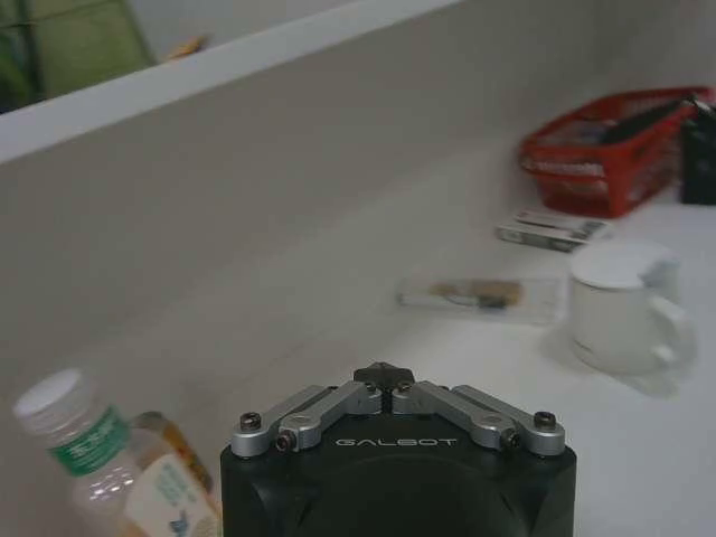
depth of pixel x=477, y=78: 64.5 cm.
more distant: pixel x=395, y=200 or pixel x=258, y=116: Pixel x=395, y=200.
z offset pixel x=580, y=200 from pixel x=266, y=234: 11.5 cm.
distance camera to pixel x=279, y=262: 55.4 cm.
pixel x=114, y=291 depth estimate: 46.7 cm.
